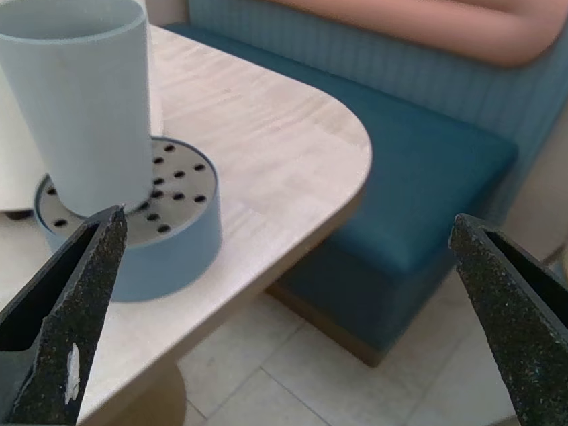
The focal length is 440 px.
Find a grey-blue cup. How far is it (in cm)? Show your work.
Location: (98, 103)
Endpoints: (21, 111), (148, 90)
Size in pixels = √((148 - 21)² + (111 - 90)²) = 129 px
Actual size ≈ 6.5 cm
Depth = focal length · actual size / size in pixels = 440 · 6.5 / 129 = 22.2 cm
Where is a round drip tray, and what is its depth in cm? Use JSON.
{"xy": [172, 224], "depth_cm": 27.1}
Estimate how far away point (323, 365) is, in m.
1.032
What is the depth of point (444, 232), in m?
0.780
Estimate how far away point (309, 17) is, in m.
1.134
